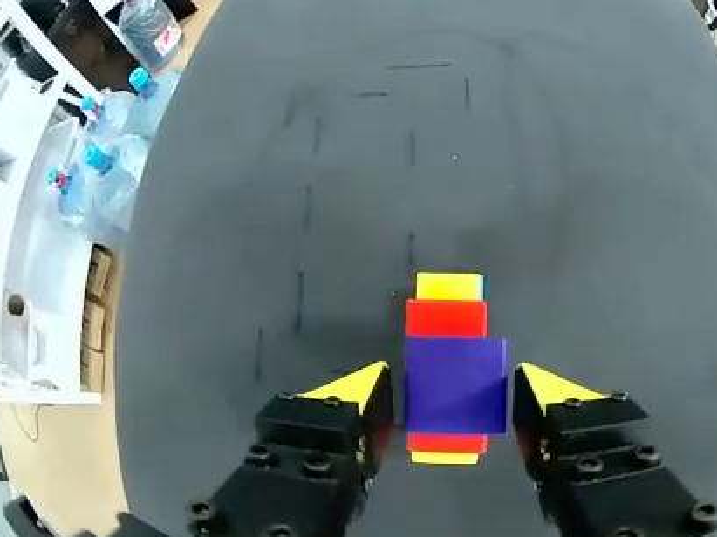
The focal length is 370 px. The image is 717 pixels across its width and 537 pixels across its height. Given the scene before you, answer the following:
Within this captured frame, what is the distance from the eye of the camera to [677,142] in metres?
0.226

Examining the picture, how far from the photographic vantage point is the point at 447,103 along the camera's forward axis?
286mm

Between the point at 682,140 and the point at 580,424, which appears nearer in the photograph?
the point at 580,424

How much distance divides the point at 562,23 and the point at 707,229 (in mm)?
261

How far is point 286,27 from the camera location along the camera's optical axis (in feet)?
1.174

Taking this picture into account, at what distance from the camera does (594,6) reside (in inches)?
10.82

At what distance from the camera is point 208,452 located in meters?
0.272

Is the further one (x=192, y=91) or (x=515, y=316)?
(x=192, y=91)

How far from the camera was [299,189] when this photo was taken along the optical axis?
0.300m

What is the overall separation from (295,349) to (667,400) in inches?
11.33

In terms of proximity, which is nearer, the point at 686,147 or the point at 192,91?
the point at 686,147

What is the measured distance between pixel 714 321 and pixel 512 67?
0.296m

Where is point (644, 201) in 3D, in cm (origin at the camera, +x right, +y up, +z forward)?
(22.8, 5.1, 22.7)

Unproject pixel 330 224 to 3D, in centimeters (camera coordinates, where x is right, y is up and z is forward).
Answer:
(-2.2, 3.4, 28.6)

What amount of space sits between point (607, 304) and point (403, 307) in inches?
5.94

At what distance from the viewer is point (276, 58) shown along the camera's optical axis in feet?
1.136

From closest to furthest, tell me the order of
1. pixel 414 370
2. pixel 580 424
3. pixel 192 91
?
pixel 580 424
pixel 414 370
pixel 192 91

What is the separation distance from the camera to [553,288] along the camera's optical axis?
0.235m

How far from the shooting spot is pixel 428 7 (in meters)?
0.318

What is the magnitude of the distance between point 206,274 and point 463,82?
28.2cm

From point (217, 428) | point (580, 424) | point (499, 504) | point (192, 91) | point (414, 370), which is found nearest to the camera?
point (580, 424)

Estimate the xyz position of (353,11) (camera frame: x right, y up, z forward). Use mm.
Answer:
(-23, 283, 340)

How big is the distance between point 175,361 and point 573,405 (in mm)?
314
